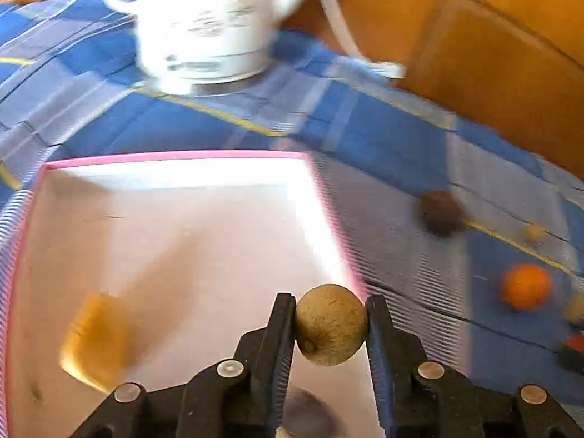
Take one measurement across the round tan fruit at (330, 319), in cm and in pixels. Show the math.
Actual size: about 2.7 cm
Endpoints: (330, 283), (330, 366)
Size in pixels = 366 - 283 = 83 px
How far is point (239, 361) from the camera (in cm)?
7.9
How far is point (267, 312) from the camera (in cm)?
18.4
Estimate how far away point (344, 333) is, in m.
0.100
